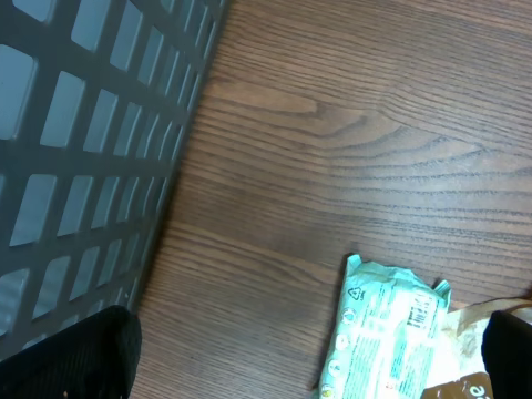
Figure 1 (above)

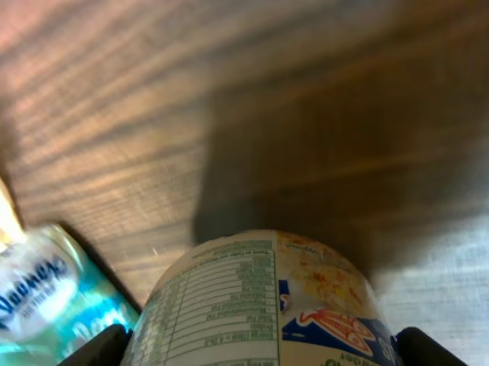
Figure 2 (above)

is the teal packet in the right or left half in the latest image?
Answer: Left.
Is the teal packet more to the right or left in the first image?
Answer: Right.
